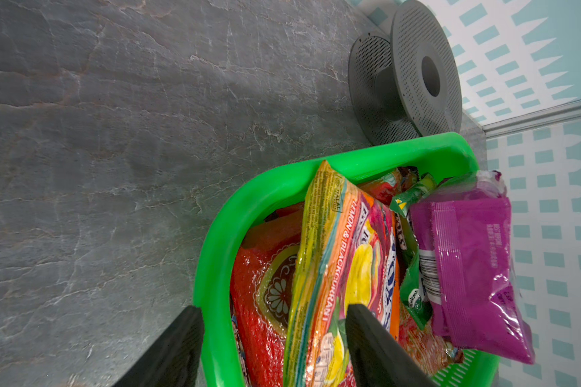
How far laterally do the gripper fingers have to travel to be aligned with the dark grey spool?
About 0.177 m right, I think.

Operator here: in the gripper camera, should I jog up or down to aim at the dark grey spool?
Shift up.

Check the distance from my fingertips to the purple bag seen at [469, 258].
The purple bag is 0.194 m away.

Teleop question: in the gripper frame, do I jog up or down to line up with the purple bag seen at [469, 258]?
You'd move down.

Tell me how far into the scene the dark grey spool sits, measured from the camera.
0.285 m or so.

